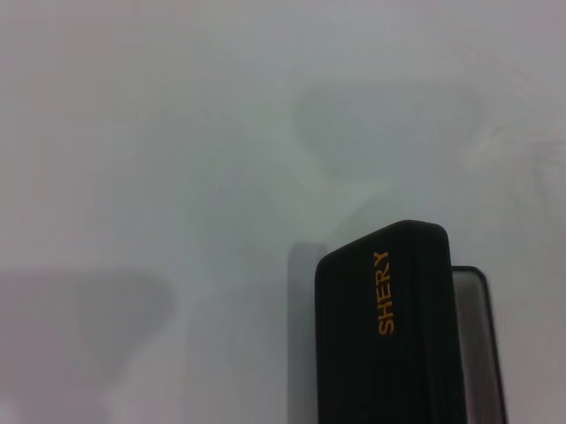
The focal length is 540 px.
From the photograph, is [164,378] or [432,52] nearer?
[164,378]

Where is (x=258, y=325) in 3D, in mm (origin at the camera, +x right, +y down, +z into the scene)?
(-8, 48, 234)

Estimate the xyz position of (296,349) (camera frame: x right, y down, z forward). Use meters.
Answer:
(0.008, 0.058, 0.232)

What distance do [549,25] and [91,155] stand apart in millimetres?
278

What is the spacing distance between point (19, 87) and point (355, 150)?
17.2 centimetres

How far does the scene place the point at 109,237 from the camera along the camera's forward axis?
24.5cm

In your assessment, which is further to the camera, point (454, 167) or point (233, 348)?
point (454, 167)

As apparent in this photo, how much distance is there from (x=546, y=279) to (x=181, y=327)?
0.177 meters

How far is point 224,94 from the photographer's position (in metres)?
0.281

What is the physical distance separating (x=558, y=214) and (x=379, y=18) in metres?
0.146

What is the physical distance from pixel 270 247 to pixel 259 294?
0.078 ft

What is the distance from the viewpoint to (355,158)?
0.276 metres

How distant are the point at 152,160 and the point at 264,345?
0.105 metres

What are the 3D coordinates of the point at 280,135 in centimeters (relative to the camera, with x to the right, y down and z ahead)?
(0.2, -4.1, 27.6)

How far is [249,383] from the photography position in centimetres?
22.3

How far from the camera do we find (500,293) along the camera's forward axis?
10.17 inches

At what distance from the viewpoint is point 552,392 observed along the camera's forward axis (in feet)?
0.796

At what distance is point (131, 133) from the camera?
0.268 meters

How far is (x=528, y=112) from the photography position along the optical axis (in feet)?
0.993

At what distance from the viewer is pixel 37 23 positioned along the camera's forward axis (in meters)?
0.285
